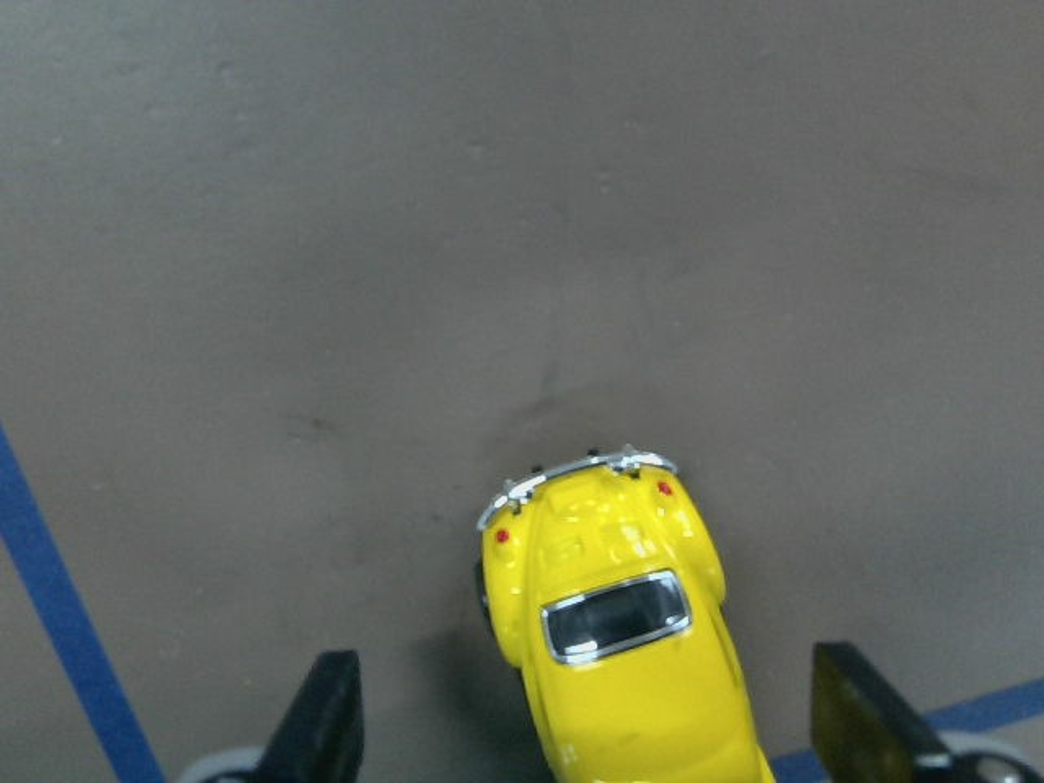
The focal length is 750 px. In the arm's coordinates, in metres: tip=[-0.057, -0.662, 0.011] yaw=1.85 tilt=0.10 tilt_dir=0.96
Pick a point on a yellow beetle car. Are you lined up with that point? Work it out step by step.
Yellow beetle car: at (599, 578)
Where the gripper would land: (582, 669)
Gap right in the picture: about 0.001 m
Gap up in the picture: about 0.029 m
Picture right, in the arm's axes = (cos(yaw), sin(yaw)) = (cos(1.85), sin(1.85)) = (-0.276, 0.961)
Picture up, in the arm's axes = (-sin(yaw), cos(yaw)) = (-0.961, -0.276)
Move = gap right * picture right + gap up * picture up = 0.001 * (-0.276, 0.961) + 0.029 * (-0.961, -0.276) = (-0.028, -0.007) m
Target = tip + move = (-0.057, -0.662) + (-0.028, -0.007) = (-0.085, -0.669) m
Distance to move = sqrt((-0.028)^2 + (-0.007)^2) = 0.029 m
Lined up (within 0.02 m)? 0.029 >= 0.02, so no
